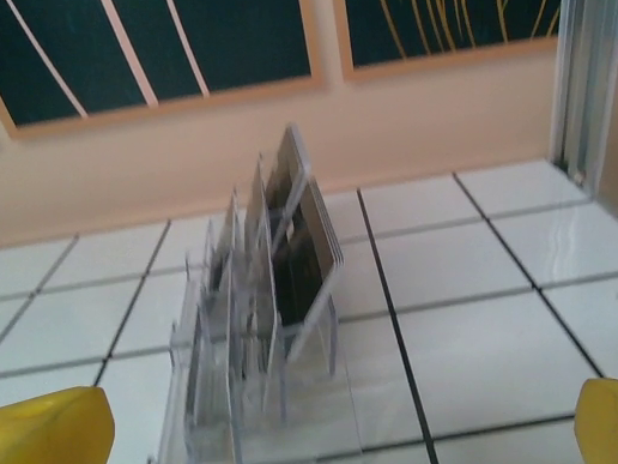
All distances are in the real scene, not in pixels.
distance from the point at (517, 455) to the point at (306, 285) is roughly 5.2 inches
The straight-line distance between the point at (47, 248) and the point at (411, 32) is 16.9 inches.
The z-distance from the camera to the point at (85, 319) is 14.9 inches.
The depth of the point at (327, 98) is 19.1 inches.
The vector from the point at (85, 319) to the point at (8, 84) has a length of 10.3 inches.
In this photo, of the point at (47, 248) and the point at (306, 285), the one closer to the camera is the point at (306, 285).
